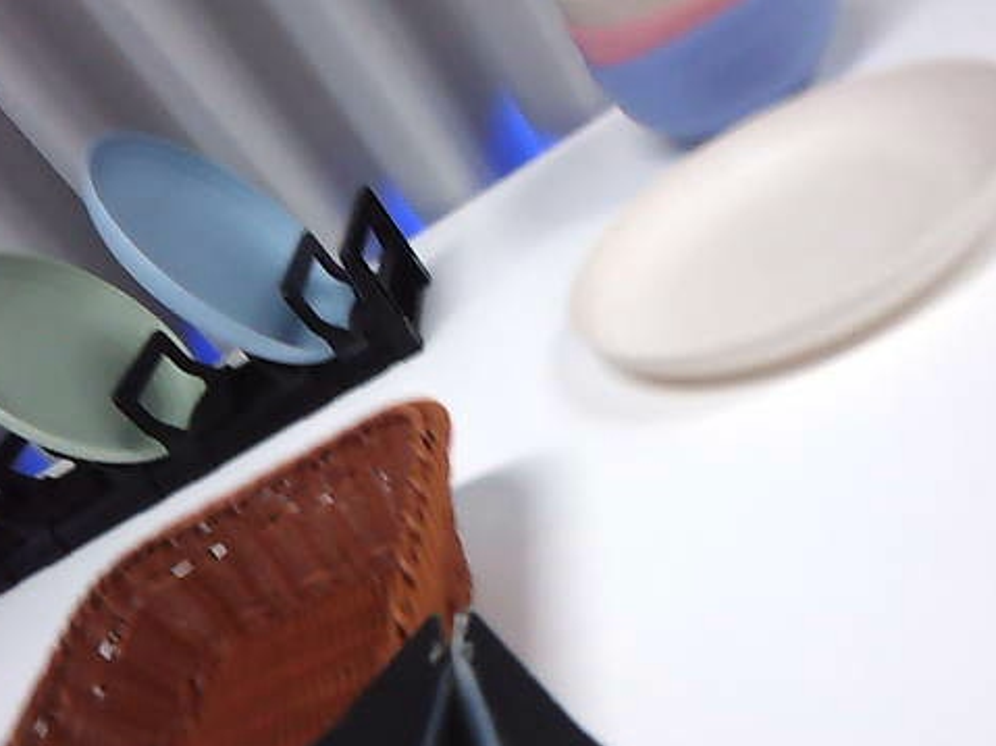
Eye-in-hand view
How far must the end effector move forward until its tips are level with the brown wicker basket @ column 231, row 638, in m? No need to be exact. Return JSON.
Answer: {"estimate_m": 0.25}
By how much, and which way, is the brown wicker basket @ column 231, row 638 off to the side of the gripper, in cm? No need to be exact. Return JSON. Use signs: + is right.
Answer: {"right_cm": -10}
